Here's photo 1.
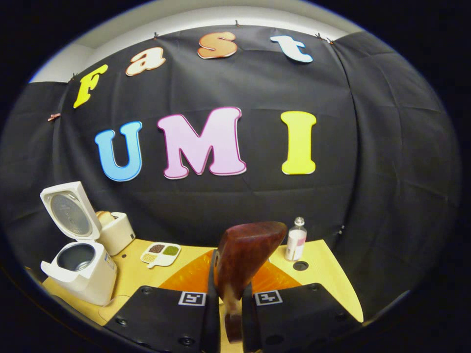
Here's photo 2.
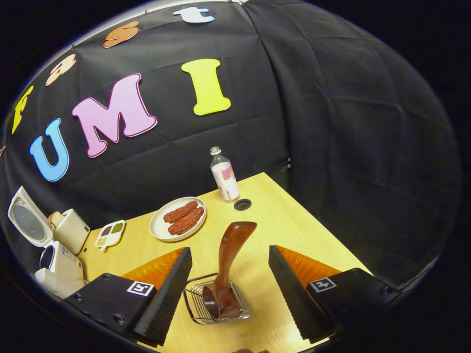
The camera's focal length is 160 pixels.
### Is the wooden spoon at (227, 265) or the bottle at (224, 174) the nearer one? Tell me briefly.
The wooden spoon.

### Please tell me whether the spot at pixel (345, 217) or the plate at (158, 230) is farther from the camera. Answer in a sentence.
The spot at pixel (345, 217) is deeper.

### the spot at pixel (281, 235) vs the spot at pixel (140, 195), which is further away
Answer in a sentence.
It would be the spot at pixel (140, 195).

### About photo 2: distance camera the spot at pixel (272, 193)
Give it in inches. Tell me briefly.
Estimated at 19.9 in.

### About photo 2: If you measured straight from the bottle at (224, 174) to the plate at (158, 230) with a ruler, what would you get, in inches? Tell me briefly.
Best guess: 11.9 in.

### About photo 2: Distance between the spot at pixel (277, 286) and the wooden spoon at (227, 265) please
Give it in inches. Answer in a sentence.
I'd say 6.5 in.

